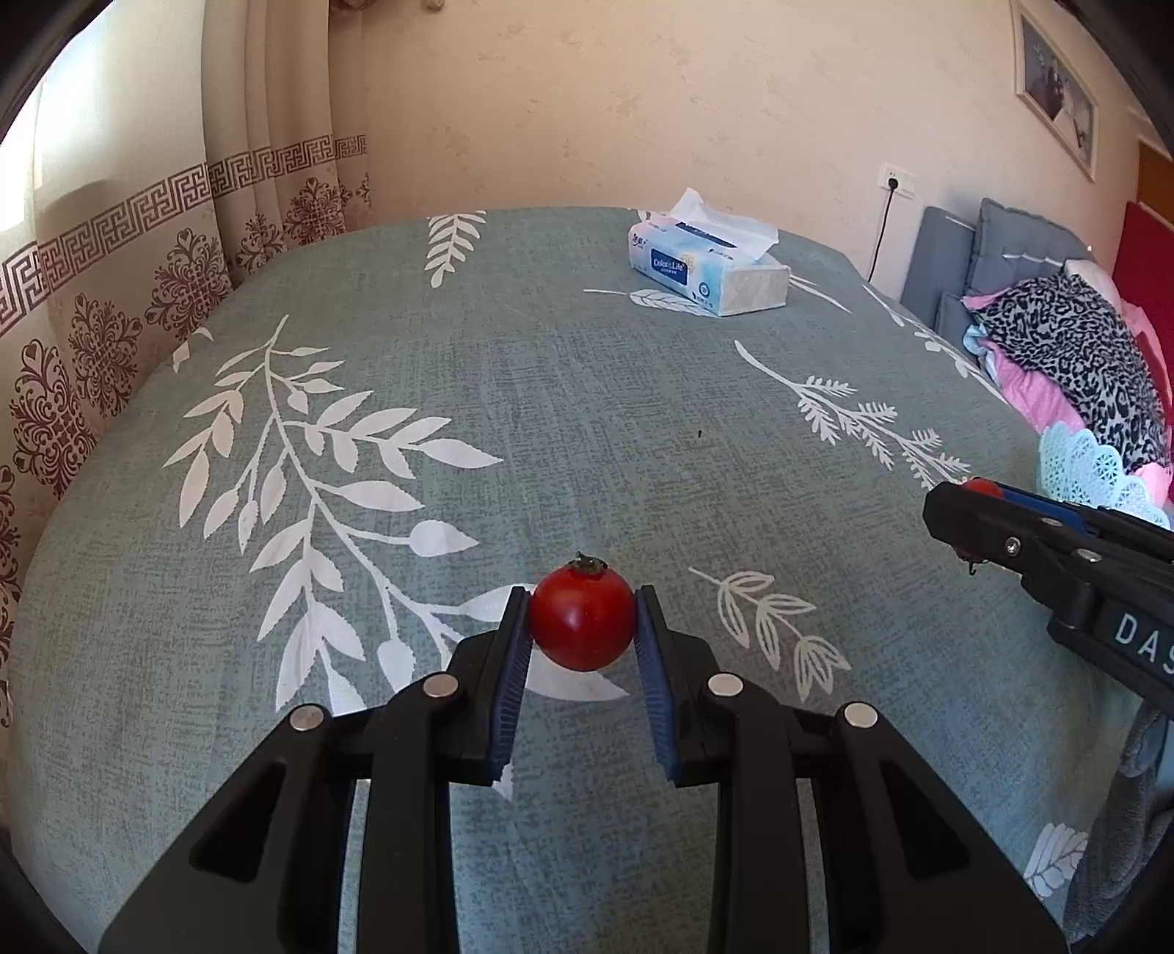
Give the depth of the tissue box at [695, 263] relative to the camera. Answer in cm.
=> around 31.7cm
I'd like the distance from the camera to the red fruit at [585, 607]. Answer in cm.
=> around 10.7cm
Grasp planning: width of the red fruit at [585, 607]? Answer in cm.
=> around 2.8cm
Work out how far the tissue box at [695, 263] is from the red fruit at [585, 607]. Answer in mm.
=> around 305mm
